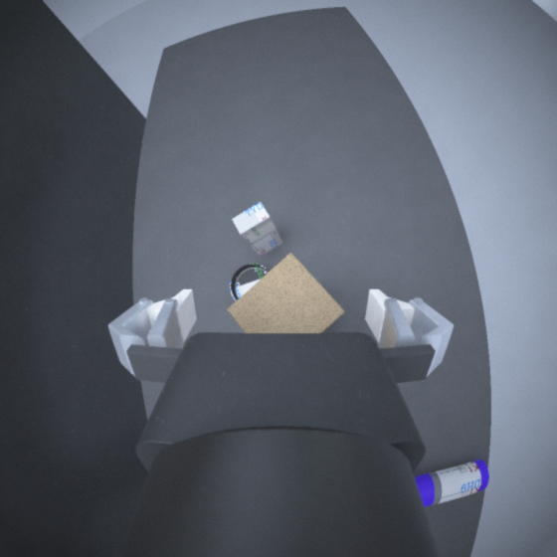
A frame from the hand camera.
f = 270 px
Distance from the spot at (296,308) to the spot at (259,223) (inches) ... 5.7
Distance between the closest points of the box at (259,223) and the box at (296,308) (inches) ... 3.0
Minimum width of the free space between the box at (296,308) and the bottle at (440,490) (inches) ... 10.0
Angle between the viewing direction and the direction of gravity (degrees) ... 14
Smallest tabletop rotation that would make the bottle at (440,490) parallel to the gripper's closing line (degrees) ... 4
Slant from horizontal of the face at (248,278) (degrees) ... 1
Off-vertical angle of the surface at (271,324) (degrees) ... 90
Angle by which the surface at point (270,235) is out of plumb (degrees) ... 0
